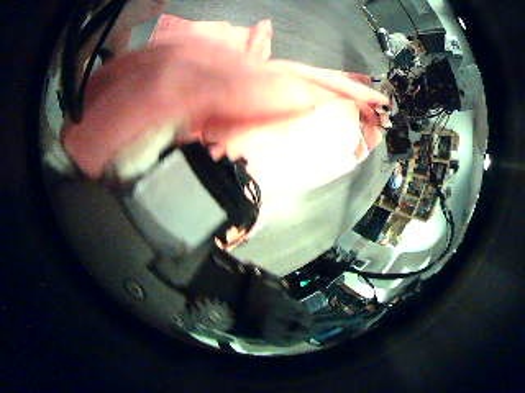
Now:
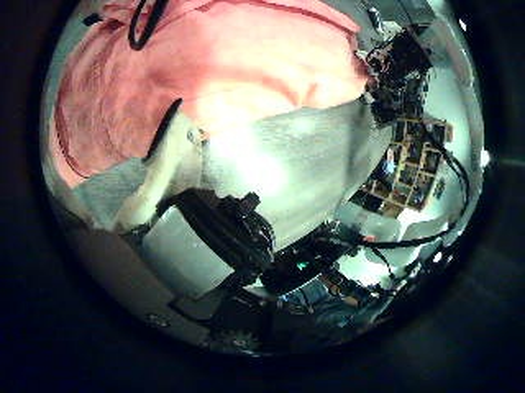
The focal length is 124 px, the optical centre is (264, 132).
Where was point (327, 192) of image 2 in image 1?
[325, 235]
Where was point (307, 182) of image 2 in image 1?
[306, 235]
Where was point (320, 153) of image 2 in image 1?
[319, 213]
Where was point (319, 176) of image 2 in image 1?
[317, 228]
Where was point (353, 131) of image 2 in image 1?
[353, 184]
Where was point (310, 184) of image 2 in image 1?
[309, 235]
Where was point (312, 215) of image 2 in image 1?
[311, 252]
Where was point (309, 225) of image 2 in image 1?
[308, 258]
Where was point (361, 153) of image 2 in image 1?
[361, 195]
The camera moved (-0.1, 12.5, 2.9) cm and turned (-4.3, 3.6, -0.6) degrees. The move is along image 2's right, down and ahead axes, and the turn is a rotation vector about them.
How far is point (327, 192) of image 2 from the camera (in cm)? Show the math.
Same point in image 1: (325, 235)
Lens distortion: too large to triangulate
Depth by eye ≈ 25.6 cm
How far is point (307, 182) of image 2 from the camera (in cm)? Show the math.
Same point in image 1: (306, 235)
Lens distortion: too large to triangulate
Depth by eye ≈ 21.5 cm
